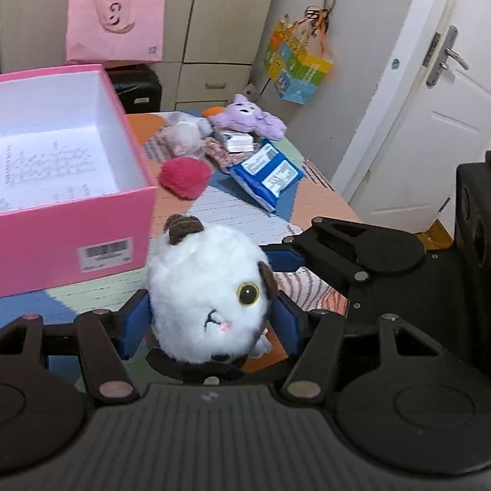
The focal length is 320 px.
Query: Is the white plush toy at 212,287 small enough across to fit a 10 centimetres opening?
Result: Yes
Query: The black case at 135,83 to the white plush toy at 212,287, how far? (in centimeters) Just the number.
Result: 96.1
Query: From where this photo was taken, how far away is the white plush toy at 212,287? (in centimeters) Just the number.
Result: 13.4
